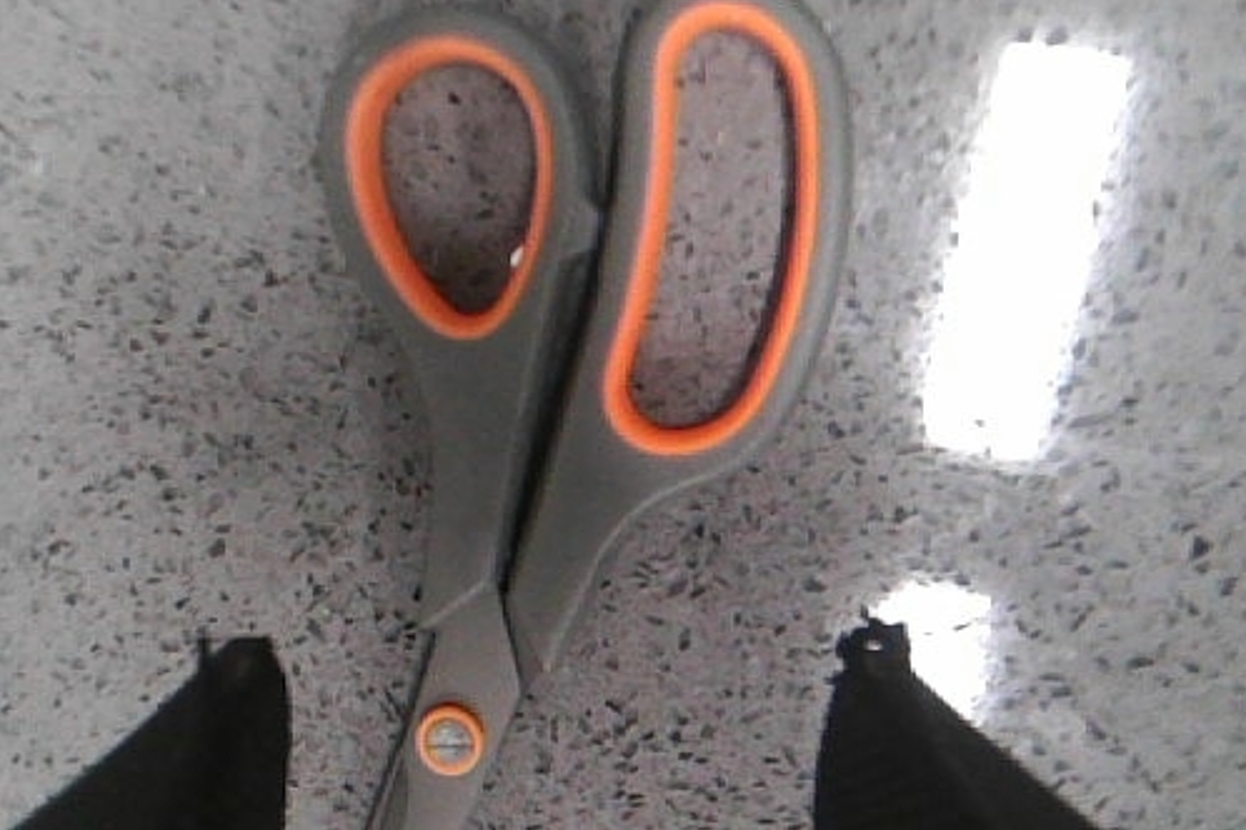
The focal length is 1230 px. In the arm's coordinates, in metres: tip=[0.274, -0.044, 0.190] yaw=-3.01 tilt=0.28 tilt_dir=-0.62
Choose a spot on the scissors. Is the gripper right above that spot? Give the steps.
Scissors: pixel (549, 456)
Where the gripper would land: (640, 534)
Error right in the picture ≈ -0.014 m
Error up in the picture ≈ 0.010 m
Picture right, in the arm's axes = (cos(yaw), sin(yaw)) = (cos(-3.01), sin(-3.01)) = (-0.991, -0.131)
Picture up, in the arm's axes = (-sin(yaw), cos(yaw)) = (0.131, -0.991)
Move = error right × picture right + error up × picture up = -0.014 × (-0.991, -0.131) + 0.010 × (0.131, -0.991) = (0.015, -0.008) m
New position = tip + move = (0.274, -0.044) + (0.015, -0.008) = (0.289, -0.052) m
Distance to move = √(0.015² + (-0.008)²) = 0.017 m
Lined up (within 0.02 m)? 0.017 < 0.02, so yes
